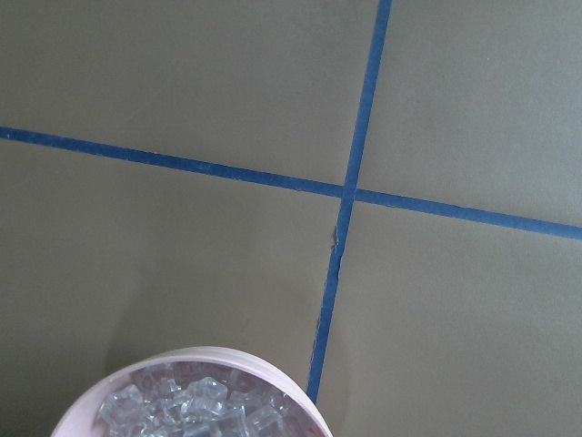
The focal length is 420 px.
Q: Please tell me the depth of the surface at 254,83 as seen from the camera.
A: Depth: 13.6 in.
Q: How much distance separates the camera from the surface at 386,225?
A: Maybe 13.6 in.
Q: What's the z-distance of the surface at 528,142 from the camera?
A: Roughly 13.4 in.
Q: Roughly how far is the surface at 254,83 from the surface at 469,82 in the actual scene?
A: Just about 6.9 in.
